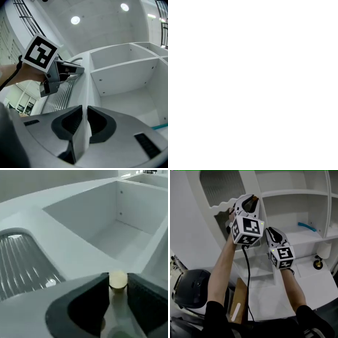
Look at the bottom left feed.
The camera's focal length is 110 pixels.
**Question:** For this image, determine the depth of the surface at (66, 192). I need it in centimeters. Format: JSON
**Answer:** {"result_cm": 115.1}

**Question:** The surface at (159, 209) is how far from the camera, in centimeters? Format: JSON
**Answer:** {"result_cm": 36.9}

**Question:** Where along the depth axis is the surface at (51, 248), counting from the camera, in centimeters? Format: JSON
**Answer:** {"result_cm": 17.7}

**Question:** what is distance of the surface at (109, 174) to the camera
I need it in centimeters. Format: JSON
**Answer:** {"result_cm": 413.6}

